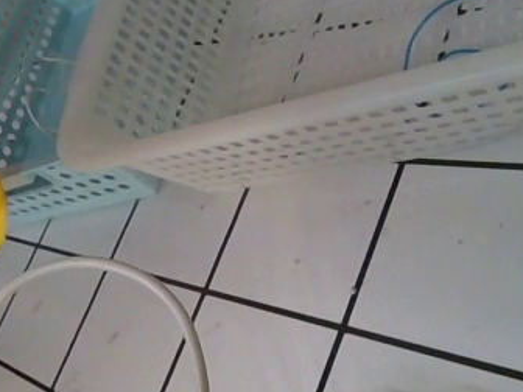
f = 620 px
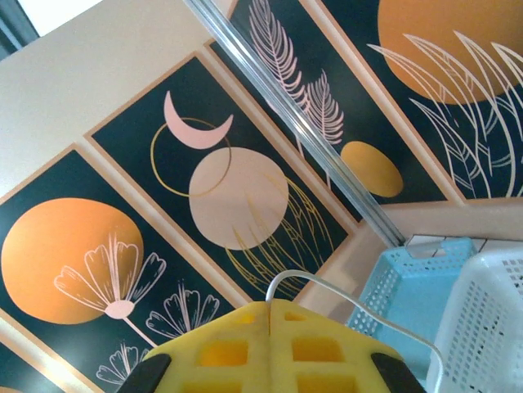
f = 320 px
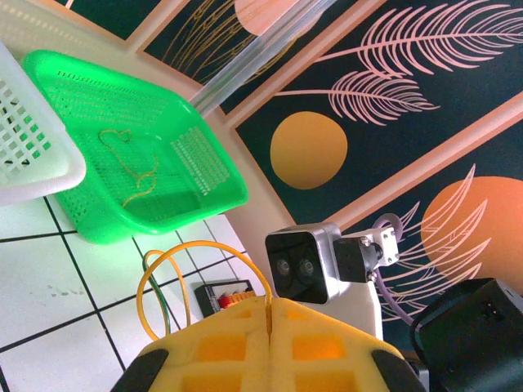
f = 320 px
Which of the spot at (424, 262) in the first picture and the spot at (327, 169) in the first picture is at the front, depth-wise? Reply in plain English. The spot at (424, 262) in the first picture, by the look of it.
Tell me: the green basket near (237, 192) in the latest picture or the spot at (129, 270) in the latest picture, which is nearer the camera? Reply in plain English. The spot at (129, 270) in the latest picture is in front.
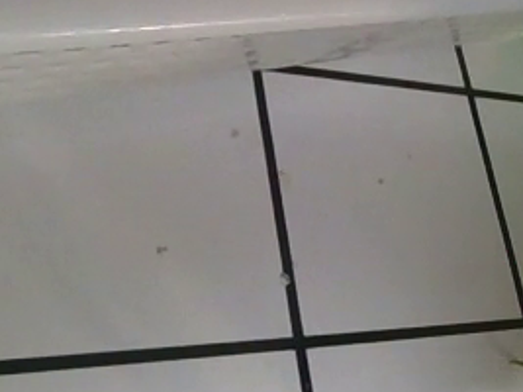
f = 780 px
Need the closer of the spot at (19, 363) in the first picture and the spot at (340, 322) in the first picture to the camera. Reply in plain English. Looks like the spot at (340, 322) in the first picture.
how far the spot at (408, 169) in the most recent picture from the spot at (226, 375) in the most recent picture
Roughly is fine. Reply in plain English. 109 mm
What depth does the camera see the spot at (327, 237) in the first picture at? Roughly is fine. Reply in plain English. 355 mm or so.
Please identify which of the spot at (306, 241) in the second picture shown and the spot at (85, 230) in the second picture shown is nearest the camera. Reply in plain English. That would be the spot at (85, 230) in the second picture shown.
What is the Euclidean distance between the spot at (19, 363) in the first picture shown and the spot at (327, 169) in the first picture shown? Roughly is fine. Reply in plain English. Around 275 mm.
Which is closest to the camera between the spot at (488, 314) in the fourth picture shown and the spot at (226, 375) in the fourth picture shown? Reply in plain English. That would be the spot at (226, 375) in the fourth picture shown.
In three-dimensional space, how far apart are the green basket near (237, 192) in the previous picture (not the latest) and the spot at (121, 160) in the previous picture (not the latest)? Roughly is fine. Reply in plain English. Roughly 219 mm.
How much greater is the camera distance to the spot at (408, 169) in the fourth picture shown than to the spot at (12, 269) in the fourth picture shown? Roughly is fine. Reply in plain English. Around 73 mm, I think.
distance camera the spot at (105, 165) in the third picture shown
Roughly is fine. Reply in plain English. Maybe 492 mm.
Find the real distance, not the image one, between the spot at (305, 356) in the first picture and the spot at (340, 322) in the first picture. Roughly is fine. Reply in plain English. I'd say 26 mm.
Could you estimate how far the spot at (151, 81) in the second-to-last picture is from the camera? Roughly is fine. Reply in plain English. 673 mm, roughly.
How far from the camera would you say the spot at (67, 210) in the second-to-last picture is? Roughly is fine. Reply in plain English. Roughly 380 mm from the viewpoint.
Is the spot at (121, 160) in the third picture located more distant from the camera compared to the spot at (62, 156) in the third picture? yes
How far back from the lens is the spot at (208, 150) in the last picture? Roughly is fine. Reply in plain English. Its depth is about 257 mm.
